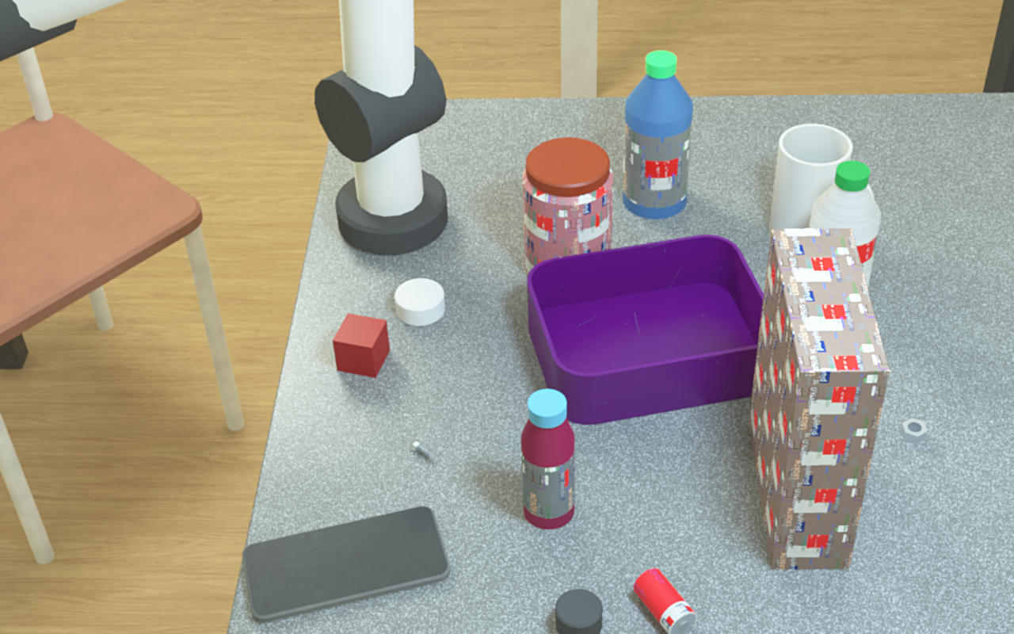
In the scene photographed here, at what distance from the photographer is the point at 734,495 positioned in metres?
1.211

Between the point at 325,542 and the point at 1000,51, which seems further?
the point at 1000,51

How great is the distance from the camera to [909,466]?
4.032 feet

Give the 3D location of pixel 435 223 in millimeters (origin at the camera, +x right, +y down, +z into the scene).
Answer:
(-73, -95, 1461)

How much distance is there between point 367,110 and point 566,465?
41.2 centimetres

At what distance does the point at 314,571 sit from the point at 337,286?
1.189 ft

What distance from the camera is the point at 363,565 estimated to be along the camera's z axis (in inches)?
45.56

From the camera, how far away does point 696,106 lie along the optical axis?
5.400 ft

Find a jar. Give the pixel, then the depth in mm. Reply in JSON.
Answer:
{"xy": [566, 200], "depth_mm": 1333}

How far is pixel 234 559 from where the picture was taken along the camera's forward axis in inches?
87.39

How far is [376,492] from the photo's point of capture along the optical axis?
1.226 meters

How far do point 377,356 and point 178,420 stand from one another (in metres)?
1.216

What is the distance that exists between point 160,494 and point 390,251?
103.8 centimetres

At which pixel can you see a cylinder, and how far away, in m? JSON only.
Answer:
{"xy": [420, 302], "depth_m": 1.375}

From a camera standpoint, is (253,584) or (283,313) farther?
(283,313)

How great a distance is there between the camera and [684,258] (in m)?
1.386

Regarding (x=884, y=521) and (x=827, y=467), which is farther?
(x=884, y=521)

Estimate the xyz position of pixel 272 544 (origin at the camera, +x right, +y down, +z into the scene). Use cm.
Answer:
(-19.2, 18.6, 117.7)

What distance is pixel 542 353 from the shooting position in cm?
130.9
